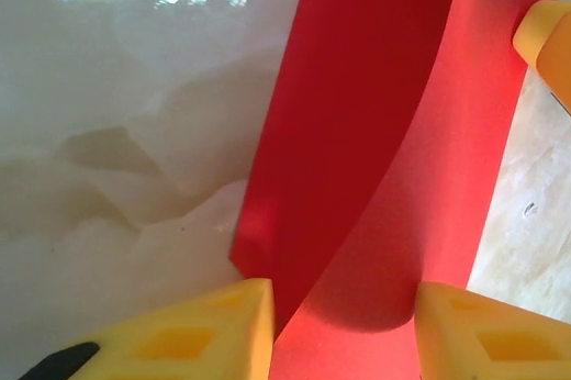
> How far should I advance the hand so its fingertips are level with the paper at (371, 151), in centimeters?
about 1.0 centimeters
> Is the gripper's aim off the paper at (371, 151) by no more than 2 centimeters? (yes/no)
no
